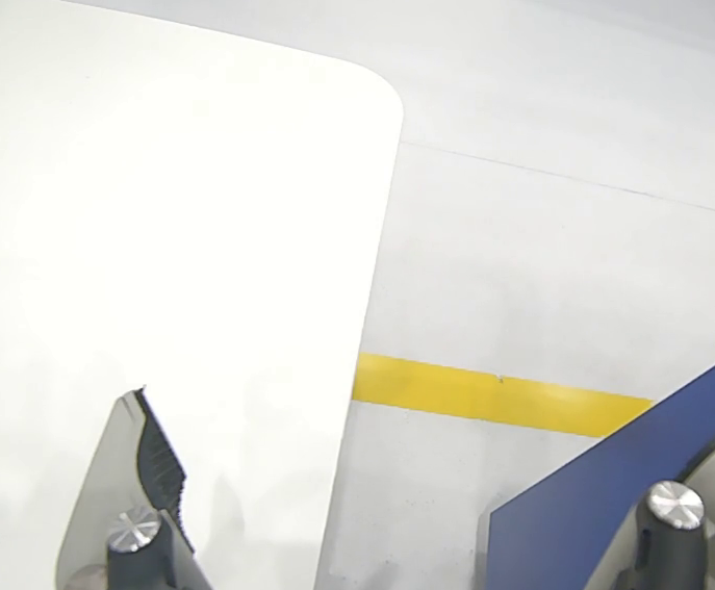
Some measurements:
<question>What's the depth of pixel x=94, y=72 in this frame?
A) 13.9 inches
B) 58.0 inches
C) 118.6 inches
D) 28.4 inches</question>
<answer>A) 13.9 inches</answer>
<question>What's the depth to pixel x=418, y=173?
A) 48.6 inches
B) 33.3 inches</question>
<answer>A) 48.6 inches</answer>
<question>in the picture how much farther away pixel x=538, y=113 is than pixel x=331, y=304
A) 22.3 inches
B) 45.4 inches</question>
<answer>B) 45.4 inches</answer>
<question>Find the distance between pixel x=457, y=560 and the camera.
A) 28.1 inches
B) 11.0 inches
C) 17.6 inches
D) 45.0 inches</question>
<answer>A) 28.1 inches</answer>
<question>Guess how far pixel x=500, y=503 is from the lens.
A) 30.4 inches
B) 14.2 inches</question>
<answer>A) 30.4 inches</answer>
